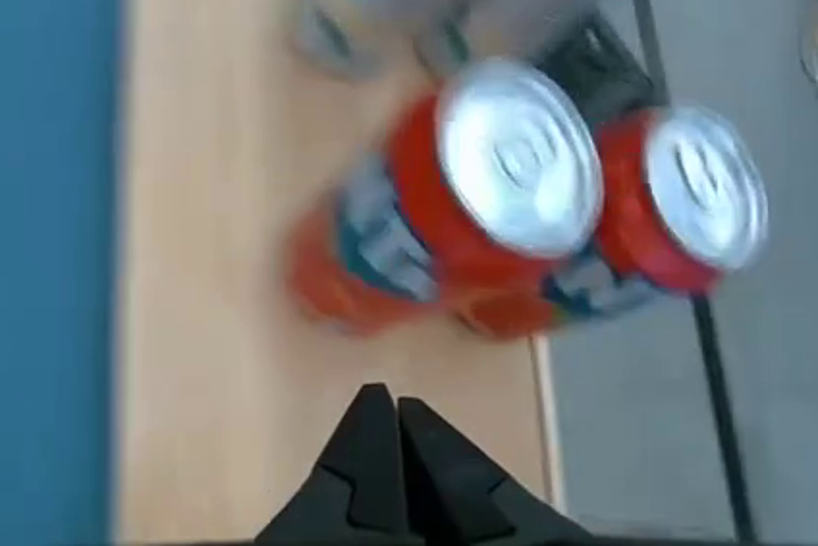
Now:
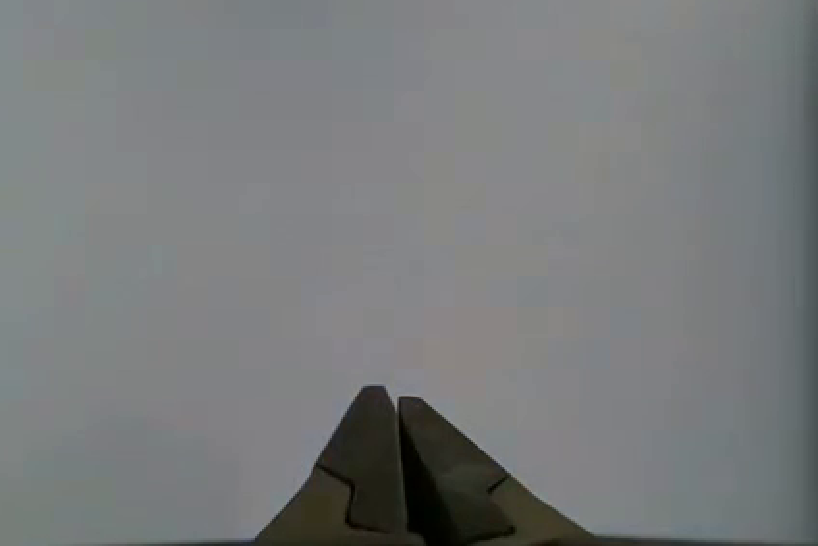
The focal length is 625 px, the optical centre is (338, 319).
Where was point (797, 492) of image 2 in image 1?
[77, 503]
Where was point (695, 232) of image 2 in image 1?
out of view
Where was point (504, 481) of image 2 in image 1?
on the gripper
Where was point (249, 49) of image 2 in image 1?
out of view
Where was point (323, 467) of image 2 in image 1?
on the gripper
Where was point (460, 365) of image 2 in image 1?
out of view
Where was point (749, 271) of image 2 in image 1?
[32, 283]
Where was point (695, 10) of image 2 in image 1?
out of view
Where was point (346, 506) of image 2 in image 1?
on the gripper
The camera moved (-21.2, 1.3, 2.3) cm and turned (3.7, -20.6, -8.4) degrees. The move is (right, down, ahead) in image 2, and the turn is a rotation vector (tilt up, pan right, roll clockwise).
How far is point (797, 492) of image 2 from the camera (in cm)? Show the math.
Match in image 1: (77, 503)
Lens distortion: small
With the camera's turn undone = (77, 503) rotated by (-3.7, 20.6, 8.4) degrees = (288, 508)
Shift in x = 288 - 797 = -509 px
Pixels from centre = 288 - 338 = -50 px
Depth = (focal length · move right - pixels from centre · move ahead) / shift = (625 · (-21.2) - (-50) · 2.3) / (-509) = (-13250 - (-115)) / (-509) = -13135 / (-509) = 25.8 cm
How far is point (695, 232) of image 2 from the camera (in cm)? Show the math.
Match in image 1: out of view, so can't triangulate
Depth ≈ 28.0 cm
